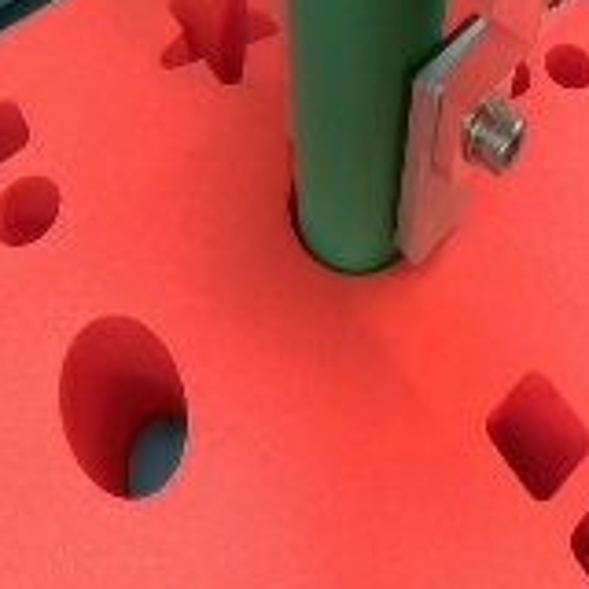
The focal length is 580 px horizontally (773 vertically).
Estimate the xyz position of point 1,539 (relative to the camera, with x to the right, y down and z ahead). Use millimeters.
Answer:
(-61, 38, 124)

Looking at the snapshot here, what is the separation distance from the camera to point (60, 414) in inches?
5.30

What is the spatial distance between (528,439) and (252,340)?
0.071 metres

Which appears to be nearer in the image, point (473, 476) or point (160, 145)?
point (473, 476)

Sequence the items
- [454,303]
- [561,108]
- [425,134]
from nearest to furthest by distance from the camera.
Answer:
[425,134] < [454,303] < [561,108]

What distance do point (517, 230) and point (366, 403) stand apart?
0.175 ft

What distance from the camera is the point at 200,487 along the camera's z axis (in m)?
0.125

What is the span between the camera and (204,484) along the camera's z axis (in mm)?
125

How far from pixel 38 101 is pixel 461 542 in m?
0.147

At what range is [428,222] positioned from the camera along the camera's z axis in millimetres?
131

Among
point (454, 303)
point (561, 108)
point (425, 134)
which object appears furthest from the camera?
point (561, 108)

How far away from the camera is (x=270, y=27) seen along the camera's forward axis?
0.182 m

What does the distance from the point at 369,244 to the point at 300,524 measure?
2.00 inches

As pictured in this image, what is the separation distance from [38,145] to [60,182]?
0.013 meters

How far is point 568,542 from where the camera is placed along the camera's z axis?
0.114 m

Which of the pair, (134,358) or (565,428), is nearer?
(565,428)

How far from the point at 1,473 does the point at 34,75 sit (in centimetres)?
9.3

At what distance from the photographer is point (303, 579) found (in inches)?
4.56

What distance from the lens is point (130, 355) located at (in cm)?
15.4

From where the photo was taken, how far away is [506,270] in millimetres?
140

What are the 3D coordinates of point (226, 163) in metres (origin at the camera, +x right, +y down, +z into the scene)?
(-0.018, -0.027, 0.159)

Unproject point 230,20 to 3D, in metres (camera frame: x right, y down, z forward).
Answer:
(-0.021, -0.069, 0.194)

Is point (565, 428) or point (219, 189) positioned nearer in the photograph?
point (565, 428)
